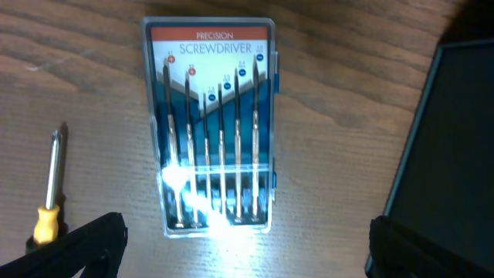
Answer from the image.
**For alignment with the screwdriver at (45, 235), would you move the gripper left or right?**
Left!

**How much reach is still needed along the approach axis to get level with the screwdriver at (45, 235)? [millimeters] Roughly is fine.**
42mm.

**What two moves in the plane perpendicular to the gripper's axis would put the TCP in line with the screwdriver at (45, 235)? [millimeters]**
128mm left, 50mm down.

